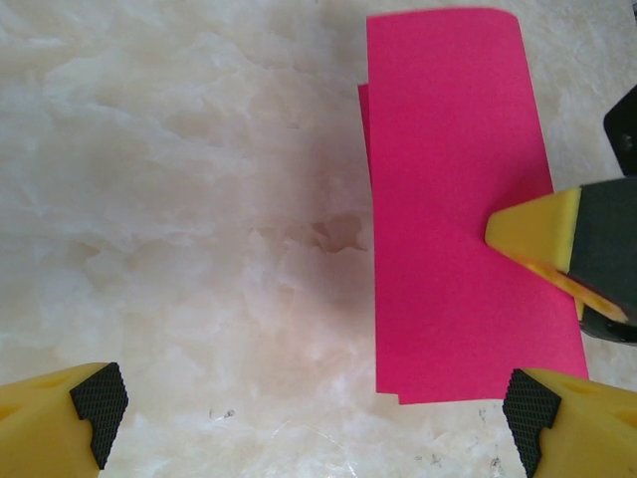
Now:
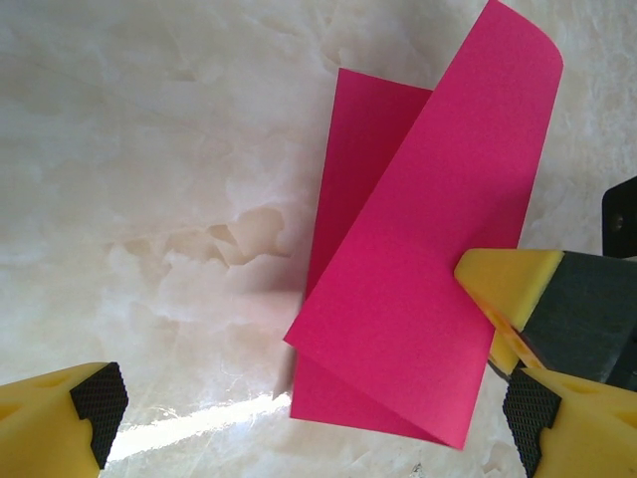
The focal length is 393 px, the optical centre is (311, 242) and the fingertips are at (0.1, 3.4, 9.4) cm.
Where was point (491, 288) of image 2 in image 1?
[524, 239]
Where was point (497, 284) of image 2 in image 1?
[528, 236]
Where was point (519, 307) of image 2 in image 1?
[557, 251]
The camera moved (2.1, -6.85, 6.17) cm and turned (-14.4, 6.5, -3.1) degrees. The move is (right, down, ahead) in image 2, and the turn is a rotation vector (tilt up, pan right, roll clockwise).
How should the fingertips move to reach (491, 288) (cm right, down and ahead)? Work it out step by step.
Match in image 1: (524, 239)
Lens distortion: small
With the camera's turn undone = (524, 239) rotated by (14.4, -6.5, 3.1) degrees = (477, 151)
Parallax in y = 151 − 288 = -137 px
Pixels from centre = 151 − 242 = -91 px
Depth = (focal length × move down − pixels from centre × move ahead) ÷ parallax = (393 × (-6.85) − (-91) × 6.17) ÷ (-137) = (-2692.05 − (-561.47)) ÷ (-137) = -2130.58 ÷ (-137) = 15.6 cm
Right of the camera = (x − centre x) × depth ÷ focal length = (491 − 311) × 15.6 ÷ 393 = 7.1 cm
Down from the camera = (y − centre y) × depth ÷ focal length = (288 − 242) × 15.6 ÷ 393 = 1.8 cm
From the fingertips = (right, down, depth) − fingertips = (7.1, 1.8, 15.6) − (0.1, 3.4, 9.4) = (7.0, -1.6, 6.2) cm
If I closed now, would that point be between the fingertips? no
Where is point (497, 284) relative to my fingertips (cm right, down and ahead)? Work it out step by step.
Match in image 1: (528, 236)
Lens distortion: small
With the camera's turn undone = (528, 236) rotated by (14.4, -6.5, 3.1) degrees = (481, 148)
Parallax in y = 148 − 284 = -136 px
Pixels from centre = 148 − 242 = -94 px
Depth = (focal length × move down − pixels from centre × move ahead) ÷ parallax = (393 × (-6.85) − (-94) × 6.17) ÷ (-136) = (-2692.05 − (-579.98)) ÷ (-136) = -2112.07 ÷ (-136) = 15.5 cm
Right of the camera = (x − centre x) × depth ÷ focal length = (497 − 311) × 15.5 ÷ 393 = 7.3 cm
Down from the camera = (y − centre y) × depth ÷ focal length = (284 − 242) × 15.5 ÷ 393 = 1.7 cm
From the fingertips = (right, down, depth) − fingertips = (7.3, 1.7, 15.5) − (0.1, 3.4, 9.4) = (7.2, -1.7, 6.1) cm
If I closed now, would that point be between the fingertips? no
